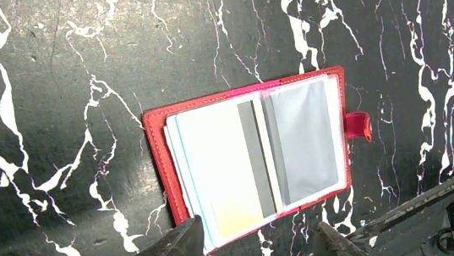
Input: Current distance from fingertips to the wallet at (248, 143)? (in inches) A rough figure will do. Just the number.
Output: 5
Input: In this picture, the red cover at (356, 120) is left of the gripper or right?
Output: right
Input: Distance the end effector must still advance to draw even with the red cover at (356, 120)? (in inches) A rough figure will do. Just the number.
Output: 6
